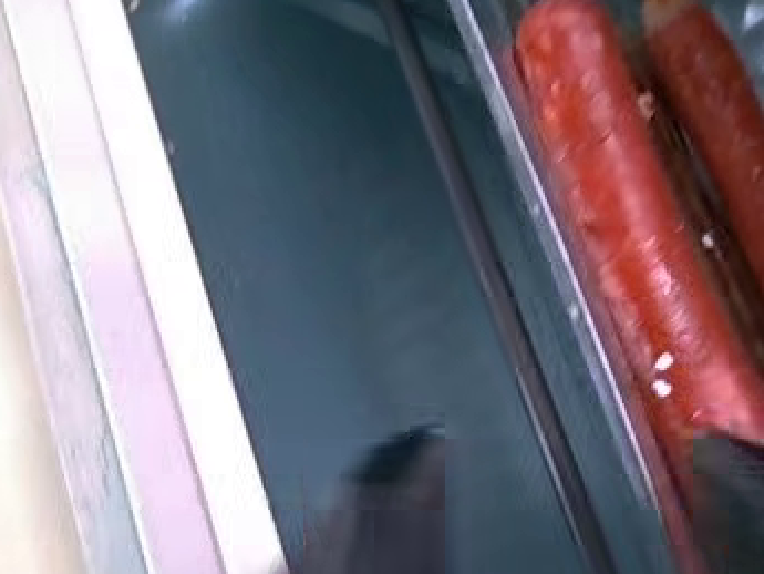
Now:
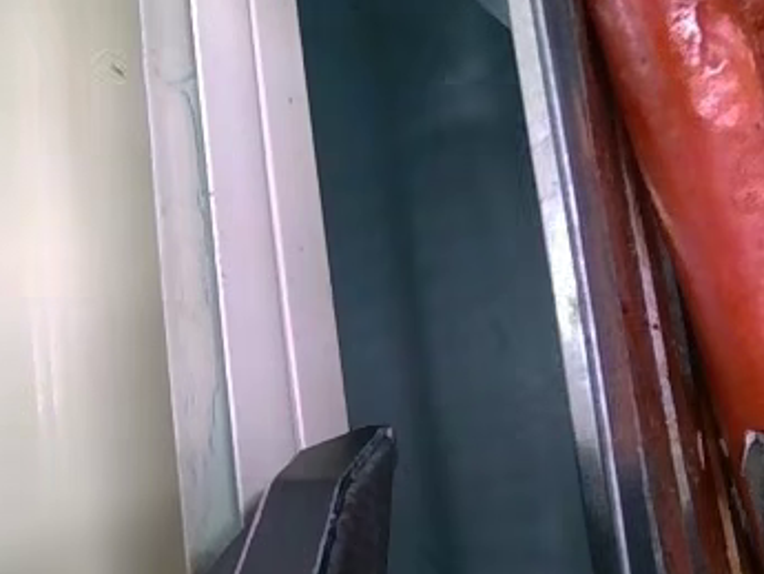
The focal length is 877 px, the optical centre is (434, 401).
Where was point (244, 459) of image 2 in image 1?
[133, 489]
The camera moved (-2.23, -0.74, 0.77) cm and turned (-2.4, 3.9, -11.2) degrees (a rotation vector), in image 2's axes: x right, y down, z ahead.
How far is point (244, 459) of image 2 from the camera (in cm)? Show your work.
Same point in image 1: (133, 489)
Lens distortion: small
Corrected for the turn = (133, 489) rotated by (2.4, -3.9, 11.2) degrees = (57, 387)
Shift in x = 57 - 244 = -187 px
Pixels from centre = 57 - 434 = -377 px
Depth = (focal length × move right - pixels from centre × move ahead) / shift = (877 × (-2.23) - (-377) × 0.77) / (-187) = (-1955.71 - (-290.29)) / (-187) = -1665.42 / (-187) = 8.9 cm
